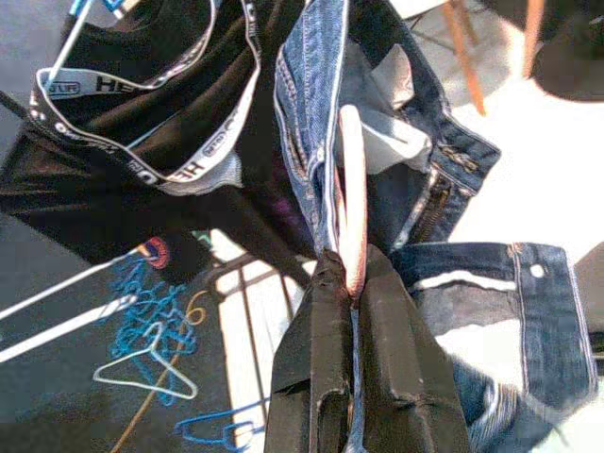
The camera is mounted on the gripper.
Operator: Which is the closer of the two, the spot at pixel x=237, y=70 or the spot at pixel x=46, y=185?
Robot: the spot at pixel x=46, y=185
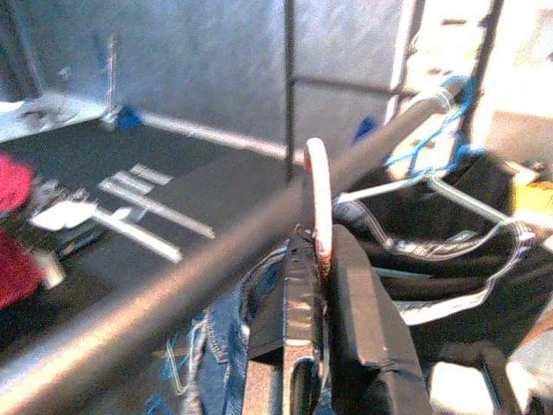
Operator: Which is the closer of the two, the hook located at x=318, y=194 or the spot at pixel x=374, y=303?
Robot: the spot at pixel x=374, y=303
